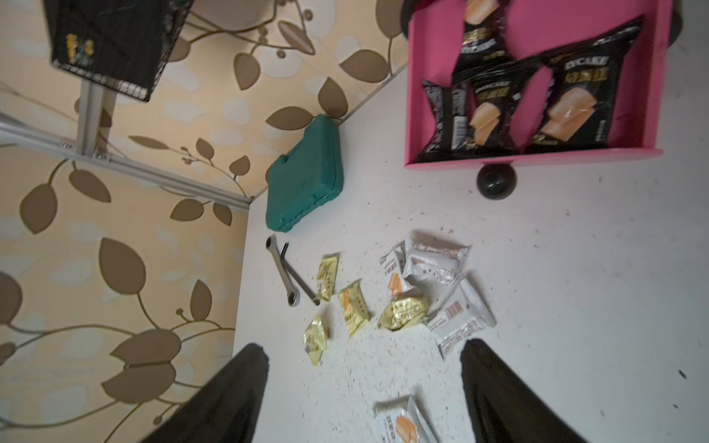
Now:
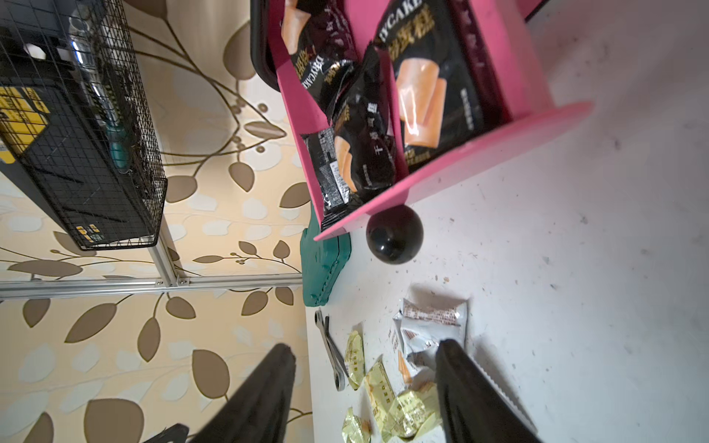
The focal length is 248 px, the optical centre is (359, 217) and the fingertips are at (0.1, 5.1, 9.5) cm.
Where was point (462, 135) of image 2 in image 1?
[589, 142]
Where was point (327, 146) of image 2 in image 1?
[457, 103]
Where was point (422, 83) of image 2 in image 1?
[580, 104]
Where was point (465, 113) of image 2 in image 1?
[598, 132]
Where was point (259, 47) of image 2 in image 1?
out of view
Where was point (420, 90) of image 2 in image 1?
[575, 107]
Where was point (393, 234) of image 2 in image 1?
[502, 180]
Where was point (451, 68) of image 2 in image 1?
[602, 106]
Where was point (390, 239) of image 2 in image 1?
[499, 182]
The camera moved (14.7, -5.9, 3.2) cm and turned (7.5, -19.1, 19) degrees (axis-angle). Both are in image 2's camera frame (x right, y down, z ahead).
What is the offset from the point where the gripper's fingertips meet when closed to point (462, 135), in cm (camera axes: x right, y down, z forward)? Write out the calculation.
In image 1: (589, 142)
Lens distortion: small
Without the rotation = (589, 142) rotated by (-7.5, 19.1, -19) degrees = (734, 34)
Shift in x = 734 - 462 = 272 px
Pixels from centre = 734 - 359 = 375 px
Depth = (focal length * move right - pixels from centre * move ahead) / shift = (248 * 14.7 - 375 * 3.2) / 272 = (3645.6 - 1200) / 272 = 2445.6 / 272 = 9.0 cm
Right of the camera ~ 3.8 cm
Down from the camera ~ -2.7 cm
From the fingertips = (right, down, depth) - fingertips = (3.8, -2.7, 9.0) - (0.1, 5.1, 9.5) = (3.7, -7.8, -0.5) cm
Between the fingers? no
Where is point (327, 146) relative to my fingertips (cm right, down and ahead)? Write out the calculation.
In image 1: (457, 103)
Lens distortion: small
Without the rotation = (457, 103) rotated by (-7.5, 19.1, -19) degrees = (512, 81)
Shift in x = 512 - 327 = 185 px
Pixels from centre = 512 - 359 = 153 px
Depth = (focal length * move right - pixels from centre * move ahead) / shift = (248 * 14.7 - 153 * 3.2) / 185 = (3645.6 - 489.6) / 185 = 3156 / 185 = 17.1 cm
Right of the camera ~ -2.2 cm
Down from the camera ~ -4.5 cm
From the fingertips = (right, down, depth) - fingertips = (-2.2, -4.5, 17.1) - (0.1, 5.1, 9.5) = (-2.3, -9.6, 7.6) cm
Between the fingers? no
